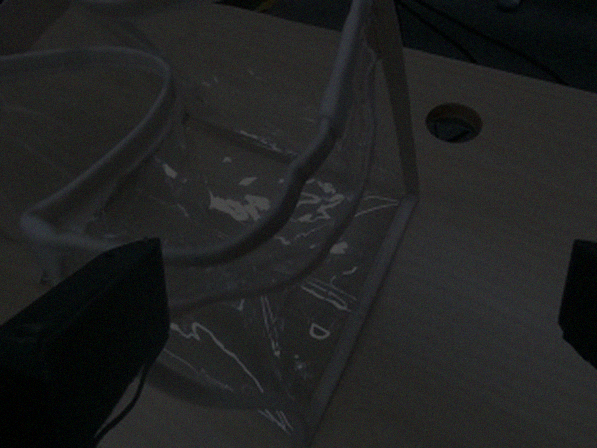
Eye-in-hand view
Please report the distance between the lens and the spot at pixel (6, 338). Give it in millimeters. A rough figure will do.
Around 55mm.
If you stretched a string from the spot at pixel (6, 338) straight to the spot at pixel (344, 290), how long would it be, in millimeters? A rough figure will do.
Around 249mm.
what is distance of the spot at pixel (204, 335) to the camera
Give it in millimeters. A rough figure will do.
Around 289mm.
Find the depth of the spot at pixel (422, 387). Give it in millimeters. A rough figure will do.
Around 251mm.
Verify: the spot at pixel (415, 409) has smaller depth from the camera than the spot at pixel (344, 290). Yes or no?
Yes.
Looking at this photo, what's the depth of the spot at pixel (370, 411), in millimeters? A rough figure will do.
Around 249mm.
